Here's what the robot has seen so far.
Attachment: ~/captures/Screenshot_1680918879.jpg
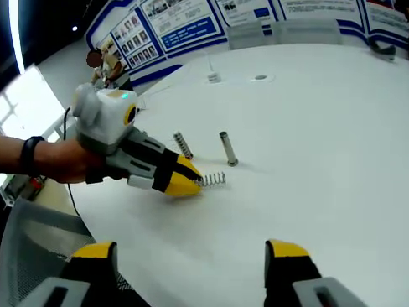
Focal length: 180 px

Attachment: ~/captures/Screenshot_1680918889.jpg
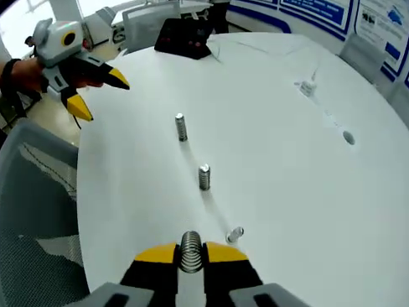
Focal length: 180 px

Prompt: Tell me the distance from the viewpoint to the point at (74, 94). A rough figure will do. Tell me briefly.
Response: Around 19 cm.

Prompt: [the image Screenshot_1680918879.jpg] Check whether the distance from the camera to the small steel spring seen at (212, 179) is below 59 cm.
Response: yes

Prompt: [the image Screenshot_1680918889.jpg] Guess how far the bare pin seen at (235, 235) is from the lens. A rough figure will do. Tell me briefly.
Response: About 18 cm from the camera.

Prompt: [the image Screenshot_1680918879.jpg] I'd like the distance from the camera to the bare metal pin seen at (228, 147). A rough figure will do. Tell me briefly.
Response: 25 cm from the camera.

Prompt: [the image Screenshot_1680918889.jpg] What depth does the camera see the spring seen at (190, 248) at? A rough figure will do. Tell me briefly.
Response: That's 11 cm.

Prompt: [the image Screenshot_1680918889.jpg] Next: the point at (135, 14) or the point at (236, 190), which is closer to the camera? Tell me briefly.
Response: The nearer one is the point at (236, 190).

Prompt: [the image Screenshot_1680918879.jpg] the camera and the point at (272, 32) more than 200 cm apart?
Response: no

